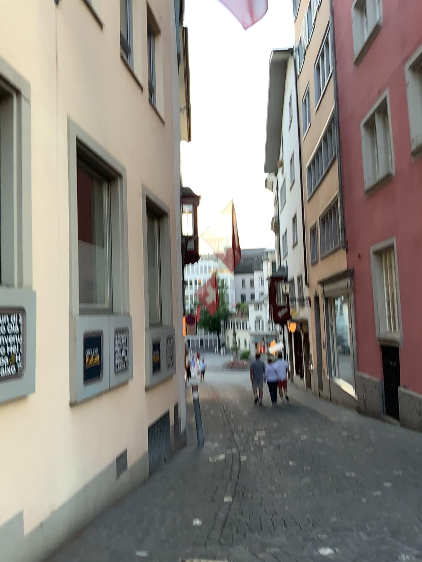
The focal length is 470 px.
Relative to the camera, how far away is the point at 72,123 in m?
4.09

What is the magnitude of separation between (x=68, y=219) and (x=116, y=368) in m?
1.75

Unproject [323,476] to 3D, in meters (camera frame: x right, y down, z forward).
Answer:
(1.18, 2.11, 4.87)

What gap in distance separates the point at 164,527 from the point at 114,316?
2085 mm

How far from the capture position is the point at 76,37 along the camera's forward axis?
433 centimetres

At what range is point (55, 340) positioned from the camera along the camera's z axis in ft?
11.7

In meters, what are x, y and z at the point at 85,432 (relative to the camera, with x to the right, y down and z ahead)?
(-1.09, 1.38, 4.08)

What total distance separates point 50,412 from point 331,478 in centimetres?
297

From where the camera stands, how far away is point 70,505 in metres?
3.76

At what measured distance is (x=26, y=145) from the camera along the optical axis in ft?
10.8

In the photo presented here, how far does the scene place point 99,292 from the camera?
15.6ft

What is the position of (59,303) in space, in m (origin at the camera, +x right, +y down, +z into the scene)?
(-1.19, 0.22, 3.67)

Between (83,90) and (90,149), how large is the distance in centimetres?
55

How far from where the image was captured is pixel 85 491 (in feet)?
13.3

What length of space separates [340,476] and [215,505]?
1.38 meters

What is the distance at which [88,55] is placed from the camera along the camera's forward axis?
4.62 metres

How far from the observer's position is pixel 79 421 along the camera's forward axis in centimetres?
395
